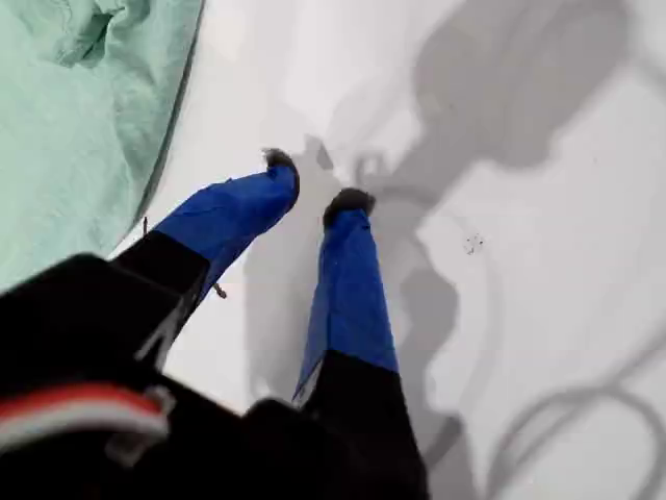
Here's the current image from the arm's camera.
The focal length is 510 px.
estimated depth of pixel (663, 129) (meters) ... 0.129
